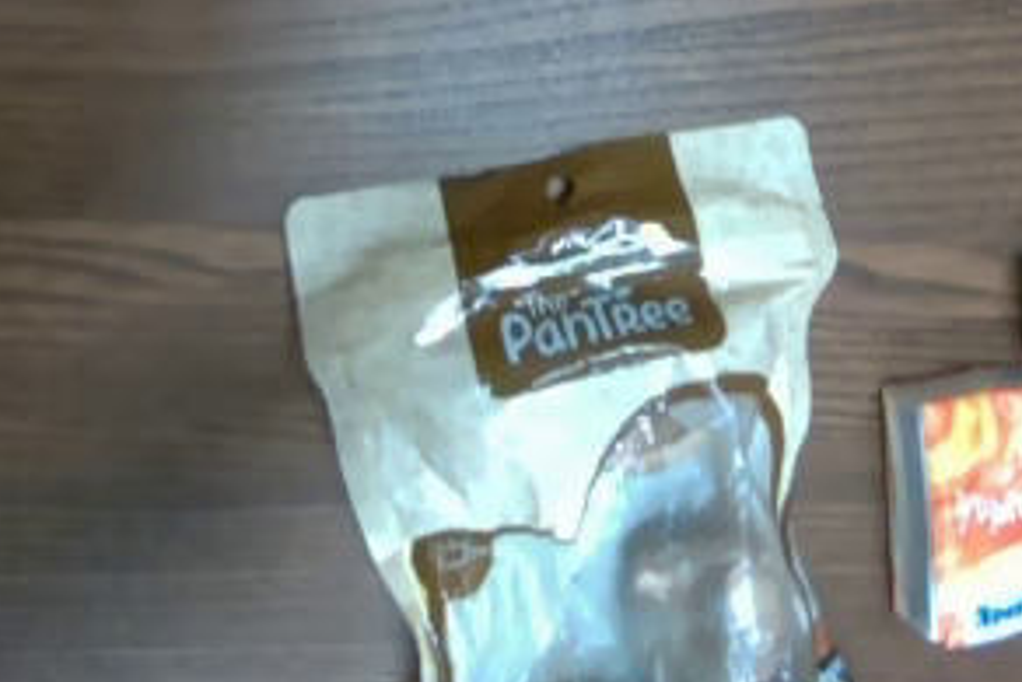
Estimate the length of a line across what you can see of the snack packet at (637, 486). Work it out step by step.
Physical size ≈ 12.6 cm
Endpoints: (363, 522), (793, 466)
Size in pixels = √((793 − 363)² + (522 − 466)²) = 434 px
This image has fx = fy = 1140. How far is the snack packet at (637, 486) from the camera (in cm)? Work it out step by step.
Distance = focal length × physical size ÷ size in pixels = 1140 × 12.6 ÷ 434 = 33.1 cm
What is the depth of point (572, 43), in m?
0.328
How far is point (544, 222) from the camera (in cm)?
31.6
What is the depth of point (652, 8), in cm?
33.3
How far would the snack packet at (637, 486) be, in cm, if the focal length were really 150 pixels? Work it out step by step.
Distance = focal length × physical size ÷ size in pixels = 150 × 12.6 ÷ 434 = 4.4 cm
